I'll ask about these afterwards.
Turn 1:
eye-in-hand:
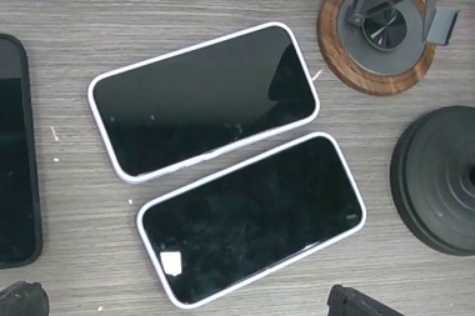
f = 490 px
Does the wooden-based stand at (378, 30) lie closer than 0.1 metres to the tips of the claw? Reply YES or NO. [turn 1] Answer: NO
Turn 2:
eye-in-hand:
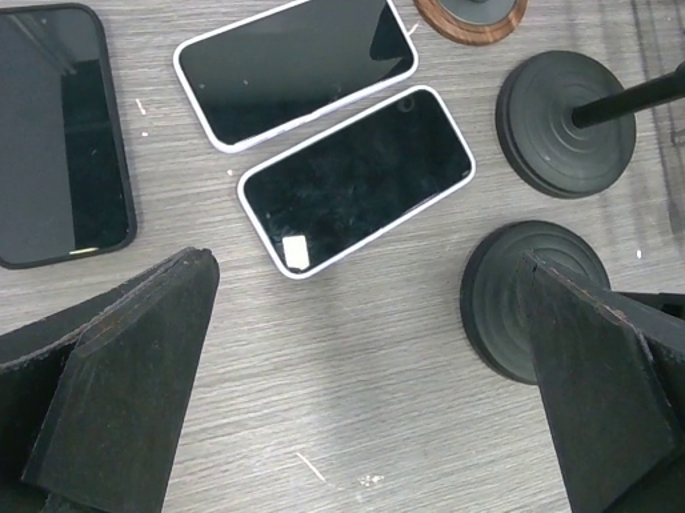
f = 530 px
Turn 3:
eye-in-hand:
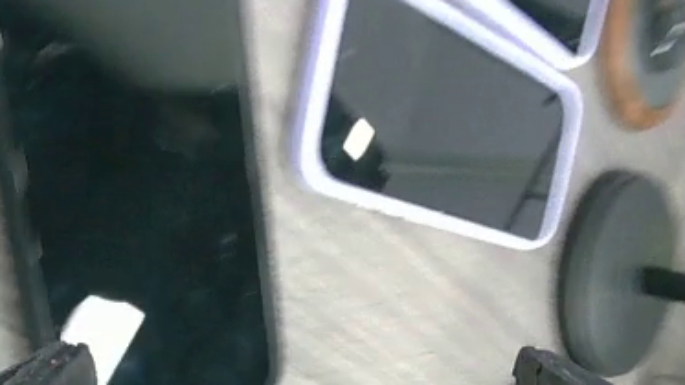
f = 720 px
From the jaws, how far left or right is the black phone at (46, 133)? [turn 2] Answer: left 0.185 metres
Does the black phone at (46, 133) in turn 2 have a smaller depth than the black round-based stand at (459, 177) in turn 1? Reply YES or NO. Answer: YES
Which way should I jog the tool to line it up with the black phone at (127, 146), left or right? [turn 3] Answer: left
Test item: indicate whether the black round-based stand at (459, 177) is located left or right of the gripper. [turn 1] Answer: right
